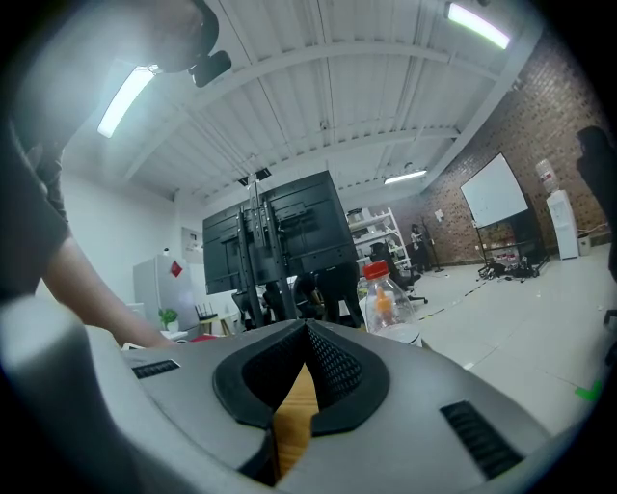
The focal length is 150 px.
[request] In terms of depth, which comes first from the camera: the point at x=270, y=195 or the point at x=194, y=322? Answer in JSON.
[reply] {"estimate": "point at x=270, y=195"}
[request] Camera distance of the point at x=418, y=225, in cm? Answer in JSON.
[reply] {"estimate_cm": 402.5}
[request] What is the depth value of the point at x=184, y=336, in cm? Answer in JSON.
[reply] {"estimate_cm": 82.4}
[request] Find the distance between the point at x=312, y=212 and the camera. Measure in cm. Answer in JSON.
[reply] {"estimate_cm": 101.5}
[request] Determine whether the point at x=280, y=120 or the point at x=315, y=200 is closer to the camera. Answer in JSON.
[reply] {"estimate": "point at x=315, y=200"}
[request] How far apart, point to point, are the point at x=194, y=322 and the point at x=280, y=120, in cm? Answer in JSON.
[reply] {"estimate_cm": 298.3}
